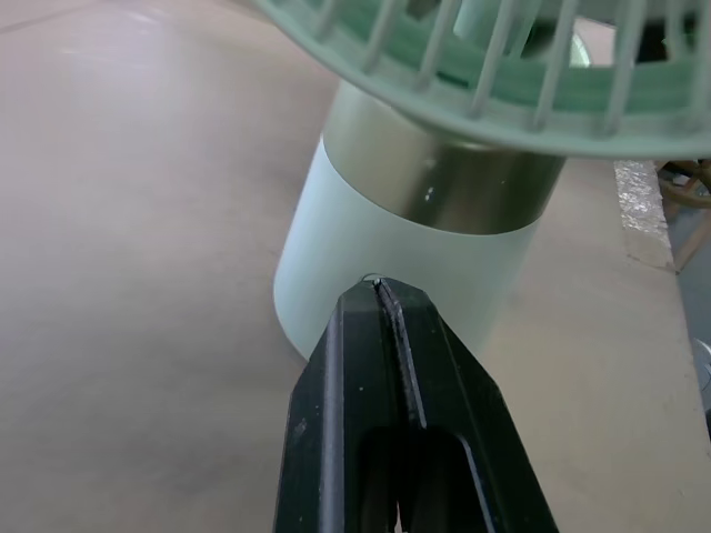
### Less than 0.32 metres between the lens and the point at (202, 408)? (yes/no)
yes

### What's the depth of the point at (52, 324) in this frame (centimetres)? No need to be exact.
14 centimetres

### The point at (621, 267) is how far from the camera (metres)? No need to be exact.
0.22 metres

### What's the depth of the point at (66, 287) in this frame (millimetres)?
149 millimetres

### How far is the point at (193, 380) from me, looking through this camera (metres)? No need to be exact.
0.13 metres

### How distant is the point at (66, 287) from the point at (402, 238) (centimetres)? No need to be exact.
12 centimetres

